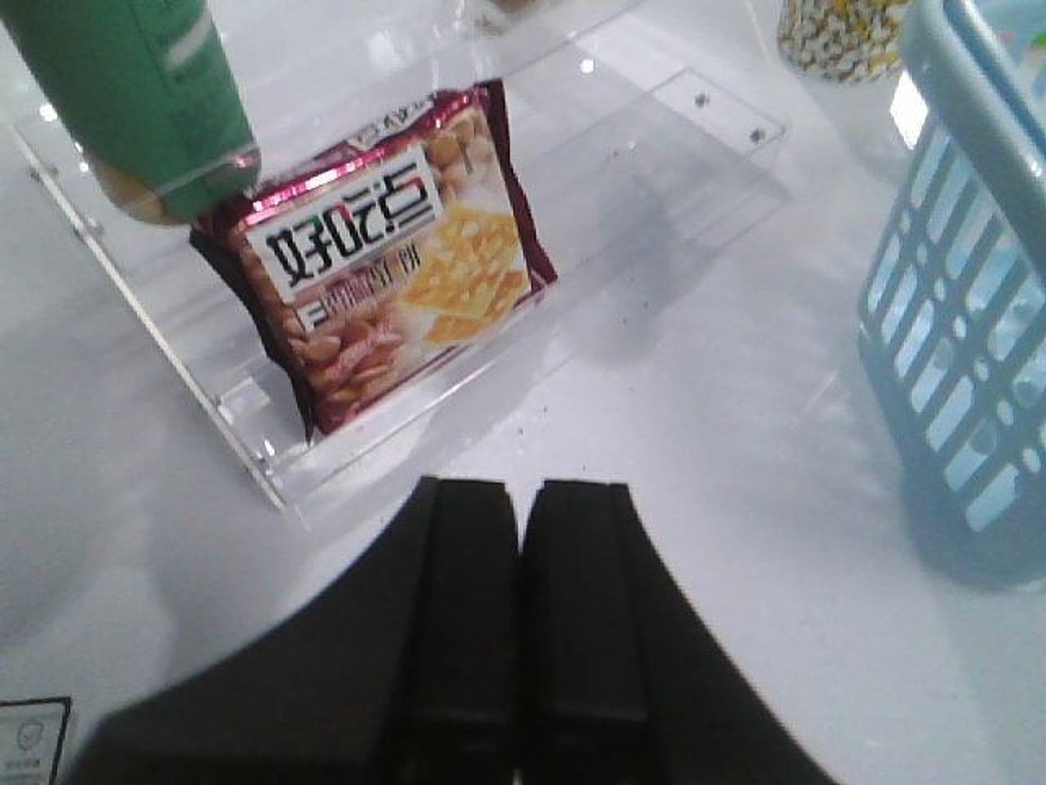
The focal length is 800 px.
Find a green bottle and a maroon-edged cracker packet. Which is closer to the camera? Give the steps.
Green bottle: at (133, 72), depth ≈ 27.8 cm
Maroon-edged cracker packet: at (376, 257), depth ≈ 33.6 cm
Comparison: 27.8 < 33.6
Closer to the camera: green bottle
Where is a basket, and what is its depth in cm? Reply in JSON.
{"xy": [953, 298], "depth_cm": 31.3}
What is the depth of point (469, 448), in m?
0.387
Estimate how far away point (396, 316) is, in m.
0.357
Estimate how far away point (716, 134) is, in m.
0.509
